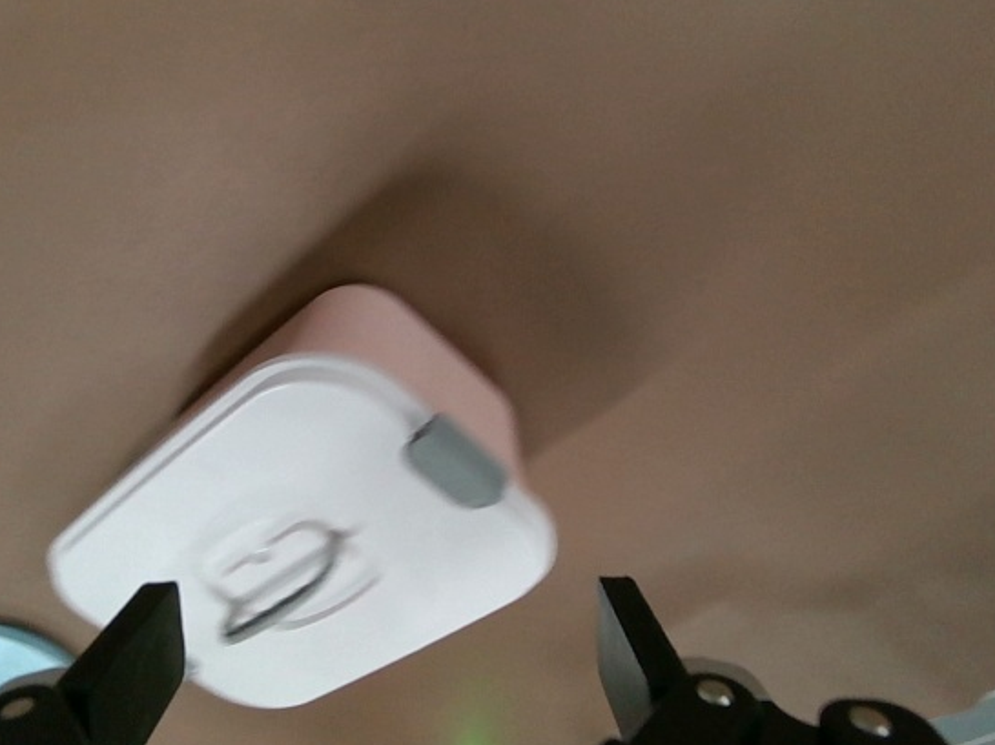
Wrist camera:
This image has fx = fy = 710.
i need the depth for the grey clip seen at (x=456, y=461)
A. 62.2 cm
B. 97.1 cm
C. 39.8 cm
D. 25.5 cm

C

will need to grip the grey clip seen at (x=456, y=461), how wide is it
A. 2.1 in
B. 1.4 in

B

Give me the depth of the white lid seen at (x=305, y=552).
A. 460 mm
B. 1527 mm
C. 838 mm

A

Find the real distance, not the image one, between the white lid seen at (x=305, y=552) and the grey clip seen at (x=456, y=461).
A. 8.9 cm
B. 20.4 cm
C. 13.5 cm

C

